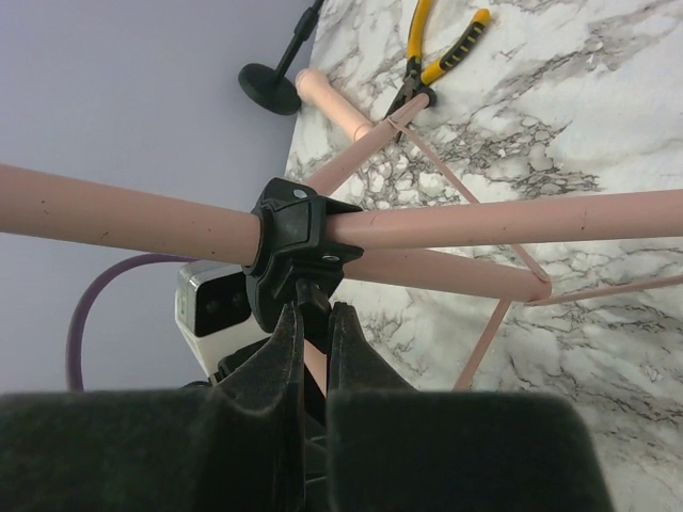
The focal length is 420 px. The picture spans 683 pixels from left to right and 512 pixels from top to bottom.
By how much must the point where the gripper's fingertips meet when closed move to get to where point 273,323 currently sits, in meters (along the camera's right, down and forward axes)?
(-0.021, 0.005, 0.006)

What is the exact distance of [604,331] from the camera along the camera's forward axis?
0.258 meters

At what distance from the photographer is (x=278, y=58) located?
2.406 ft

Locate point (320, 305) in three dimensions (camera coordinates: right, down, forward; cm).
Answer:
(-0.8, 1.5, 13.4)

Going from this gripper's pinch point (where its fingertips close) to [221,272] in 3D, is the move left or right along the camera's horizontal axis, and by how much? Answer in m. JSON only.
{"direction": "left", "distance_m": 0.068}

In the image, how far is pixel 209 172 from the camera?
723mm

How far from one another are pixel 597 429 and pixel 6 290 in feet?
2.500

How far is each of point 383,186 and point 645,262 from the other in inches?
11.14

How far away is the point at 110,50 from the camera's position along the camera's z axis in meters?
0.618

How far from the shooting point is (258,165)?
75.9cm

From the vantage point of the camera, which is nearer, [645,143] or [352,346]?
[352,346]

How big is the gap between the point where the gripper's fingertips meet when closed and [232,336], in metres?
0.136

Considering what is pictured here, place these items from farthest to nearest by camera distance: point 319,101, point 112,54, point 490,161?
point 112,54
point 319,101
point 490,161

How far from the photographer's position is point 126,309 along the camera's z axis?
0.712m

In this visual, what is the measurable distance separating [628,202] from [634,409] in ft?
0.597

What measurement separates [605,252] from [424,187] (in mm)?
191

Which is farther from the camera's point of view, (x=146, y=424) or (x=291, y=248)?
(x=291, y=248)

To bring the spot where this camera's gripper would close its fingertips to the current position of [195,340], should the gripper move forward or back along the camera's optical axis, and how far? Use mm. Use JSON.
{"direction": "forward", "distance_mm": 100}

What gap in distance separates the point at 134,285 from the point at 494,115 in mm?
623

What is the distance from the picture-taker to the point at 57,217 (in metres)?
0.114

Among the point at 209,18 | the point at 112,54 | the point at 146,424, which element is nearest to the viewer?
the point at 146,424

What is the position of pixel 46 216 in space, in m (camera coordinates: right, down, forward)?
(-0.082, -0.012, 0.113)

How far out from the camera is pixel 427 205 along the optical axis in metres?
0.412

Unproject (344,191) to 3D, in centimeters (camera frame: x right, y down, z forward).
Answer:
(-0.1, -8.9, 55.4)

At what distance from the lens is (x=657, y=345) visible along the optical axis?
0.233 m

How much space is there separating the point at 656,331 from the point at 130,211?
271mm
